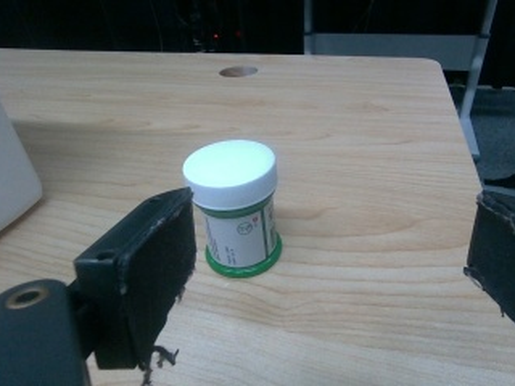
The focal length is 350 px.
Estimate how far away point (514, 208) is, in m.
0.08
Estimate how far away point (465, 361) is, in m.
0.13
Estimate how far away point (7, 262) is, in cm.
18.0
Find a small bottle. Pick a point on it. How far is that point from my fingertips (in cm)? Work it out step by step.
Where the fingertips would meet: at (324, 219), depth ≈ 11.2 cm
Small bottle: at (230, 168), depth ≈ 14.6 cm
Forward = object depth - fingertip depth = 14.6 - 11.2 = 3.4 cm
Right of the fingertips ≈ -3.6 cm
Down from the fingertips ≈ -1.9 cm
Total distance = √(forward² + right² + down²) = √(3.4² + (-3.6)² + (-1.9)²) = 5.3 cm
